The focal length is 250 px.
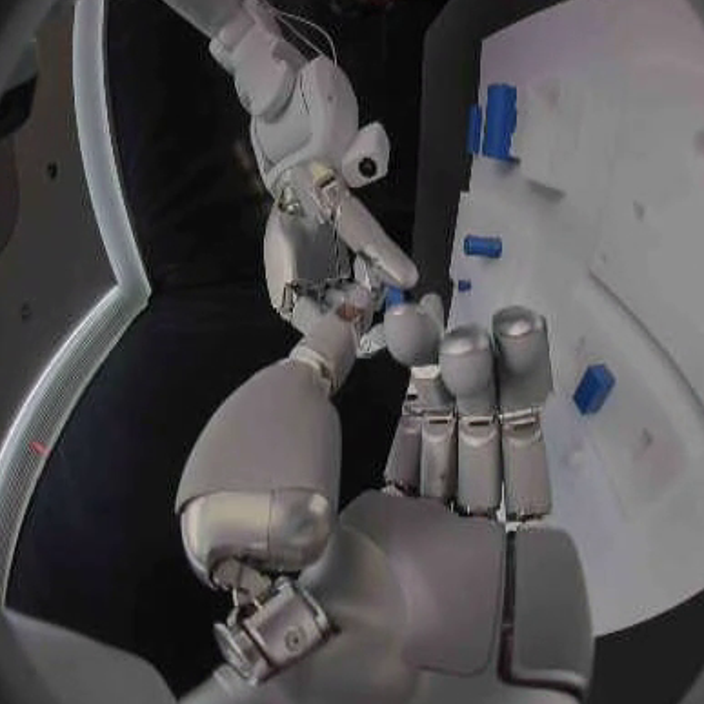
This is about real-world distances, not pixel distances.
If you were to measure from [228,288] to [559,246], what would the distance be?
158.2cm

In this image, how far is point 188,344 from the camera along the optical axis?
113.3cm

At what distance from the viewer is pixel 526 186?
170mm

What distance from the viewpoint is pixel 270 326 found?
118.0 centimetres

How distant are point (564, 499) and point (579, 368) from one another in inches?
3.27

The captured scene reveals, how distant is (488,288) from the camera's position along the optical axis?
9.81 inches

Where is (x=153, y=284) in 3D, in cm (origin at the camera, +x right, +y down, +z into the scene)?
(-136.7, -36.3, 137.3)

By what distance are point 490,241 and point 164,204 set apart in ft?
4.615

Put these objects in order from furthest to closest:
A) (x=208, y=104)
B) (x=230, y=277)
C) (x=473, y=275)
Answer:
(x=230, y=277) > (x=208, y=104) > (x=473, y=275)

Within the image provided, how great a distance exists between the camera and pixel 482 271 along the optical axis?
25.6 centimetres

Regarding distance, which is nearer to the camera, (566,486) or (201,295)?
(566,486)

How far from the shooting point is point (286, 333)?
1135mm

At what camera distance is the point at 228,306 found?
1.311 metres

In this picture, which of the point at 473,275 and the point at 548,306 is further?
the point at 473,275

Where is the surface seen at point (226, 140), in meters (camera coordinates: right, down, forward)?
(-0.511, -0.663, 0.780)

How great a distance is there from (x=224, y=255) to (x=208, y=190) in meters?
0.329

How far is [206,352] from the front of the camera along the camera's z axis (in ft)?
3.609

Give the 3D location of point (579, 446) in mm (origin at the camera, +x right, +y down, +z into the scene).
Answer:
(157, 54, 121)

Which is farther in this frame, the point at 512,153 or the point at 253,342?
the point at 253,342

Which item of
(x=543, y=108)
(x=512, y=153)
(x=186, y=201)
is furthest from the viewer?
(x=186, y=201)

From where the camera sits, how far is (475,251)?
20.9 cm

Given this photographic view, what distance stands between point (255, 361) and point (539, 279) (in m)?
1.055

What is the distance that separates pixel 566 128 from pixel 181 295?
6.036 ft
